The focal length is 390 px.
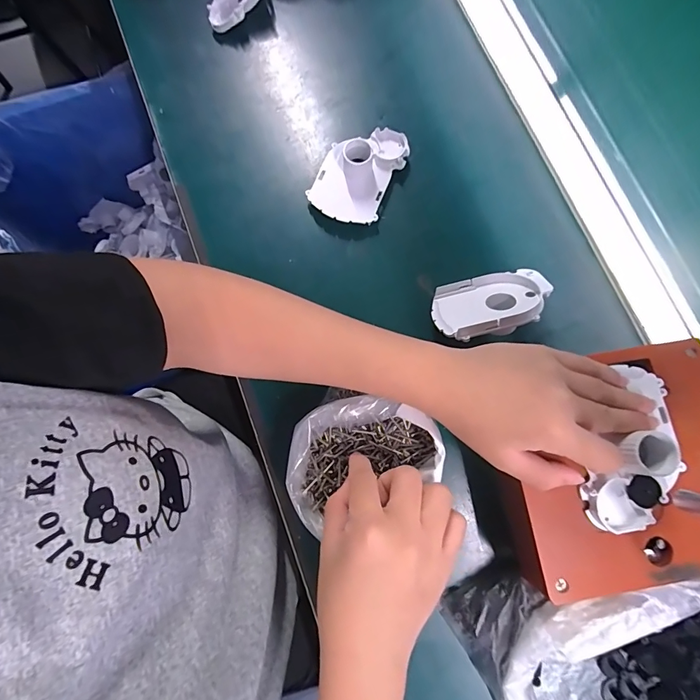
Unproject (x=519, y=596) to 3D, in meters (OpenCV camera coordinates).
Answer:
(0.121, 0.176, 0.279)

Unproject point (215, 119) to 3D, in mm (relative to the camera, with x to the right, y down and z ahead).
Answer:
(-135, -230, 390)

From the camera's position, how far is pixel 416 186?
38.2 centimetres

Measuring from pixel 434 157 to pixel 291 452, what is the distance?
312 mm

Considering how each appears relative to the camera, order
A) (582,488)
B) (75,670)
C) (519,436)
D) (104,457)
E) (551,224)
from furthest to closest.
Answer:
(551,224), (582,488), (519,436), (104,457), (75,670)

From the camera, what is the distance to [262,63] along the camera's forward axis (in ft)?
1.32

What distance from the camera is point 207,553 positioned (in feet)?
0.90

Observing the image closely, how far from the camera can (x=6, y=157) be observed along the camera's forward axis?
60.7 cm

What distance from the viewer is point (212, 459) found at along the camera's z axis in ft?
1.01

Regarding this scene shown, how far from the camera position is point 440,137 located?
0.39 meters

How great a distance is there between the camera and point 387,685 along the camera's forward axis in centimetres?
21.4

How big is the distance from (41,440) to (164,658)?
13.2cm

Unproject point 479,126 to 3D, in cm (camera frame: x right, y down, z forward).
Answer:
(12.9, -22.4, 39.2)

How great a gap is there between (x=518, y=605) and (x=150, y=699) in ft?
0.77

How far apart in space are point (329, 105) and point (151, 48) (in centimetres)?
19.6

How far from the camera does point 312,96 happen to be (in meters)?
0.40

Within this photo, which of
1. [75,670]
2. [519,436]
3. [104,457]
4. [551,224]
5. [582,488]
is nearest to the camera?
[75,670]

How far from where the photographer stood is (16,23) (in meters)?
1.02

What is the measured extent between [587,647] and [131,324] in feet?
1.17

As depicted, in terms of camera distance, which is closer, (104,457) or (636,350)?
(104,457)

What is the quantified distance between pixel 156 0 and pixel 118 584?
0.56 meters

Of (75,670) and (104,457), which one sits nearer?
(75,670)

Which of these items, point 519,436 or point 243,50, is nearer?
point 519,436
